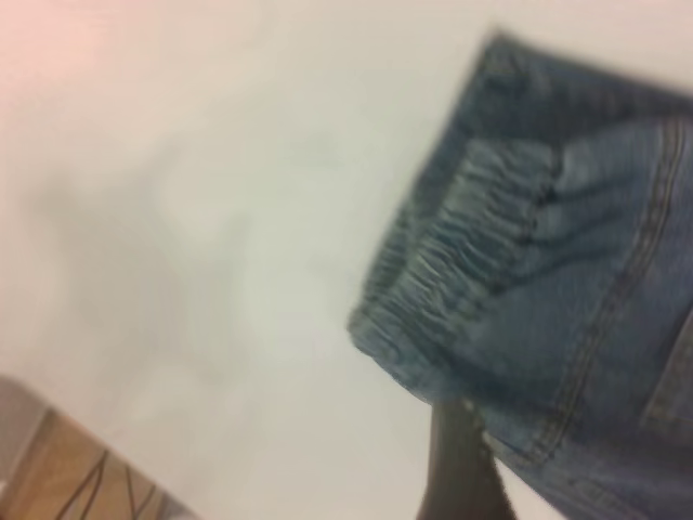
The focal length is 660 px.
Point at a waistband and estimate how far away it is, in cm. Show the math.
Position in the image: (466, 272)
Opposite edges: (379, 362), (595, 70)
Size in pixels = √((595 - 379)² + (362 - 70)²) = 363 px
Physical size ≈ 20.2 cm
Depth = focal length × physical size / size in pixels = 660 × 20.2 / 363 = 36.7 cm
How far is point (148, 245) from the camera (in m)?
0.43
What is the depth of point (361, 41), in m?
0.39
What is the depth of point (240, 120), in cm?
41.5
